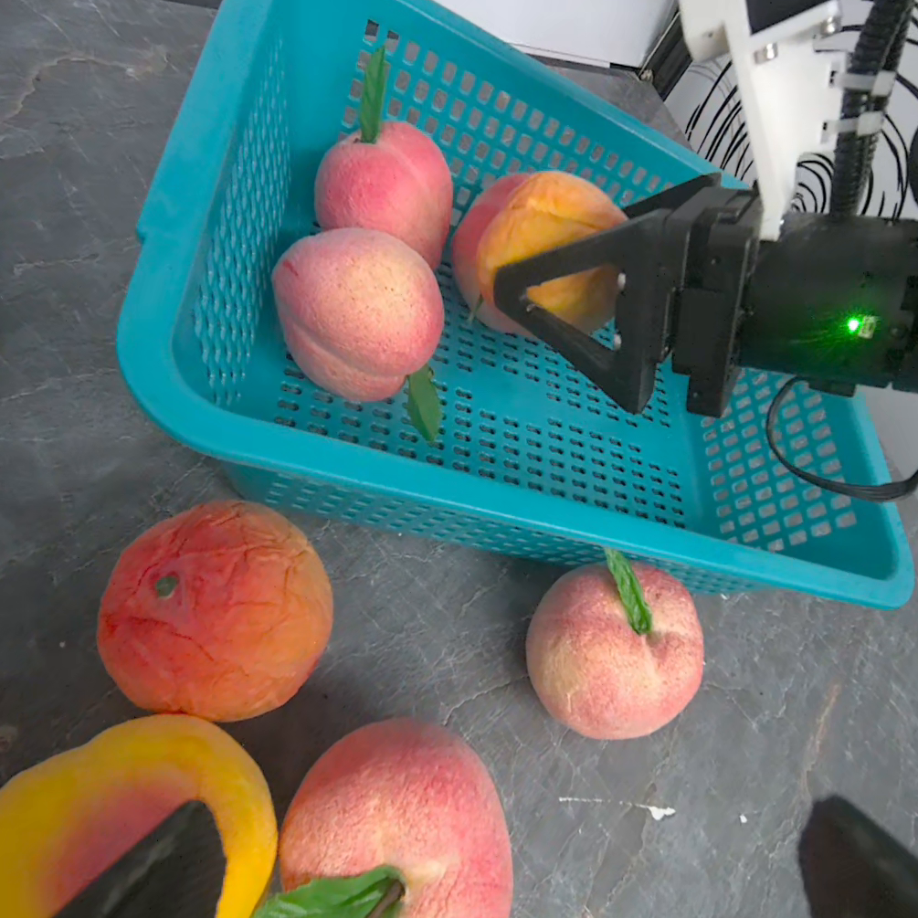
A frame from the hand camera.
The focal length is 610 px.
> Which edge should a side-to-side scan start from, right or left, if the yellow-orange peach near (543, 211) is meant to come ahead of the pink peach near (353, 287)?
Right
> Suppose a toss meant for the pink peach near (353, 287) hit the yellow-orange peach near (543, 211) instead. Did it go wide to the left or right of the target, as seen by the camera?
Right
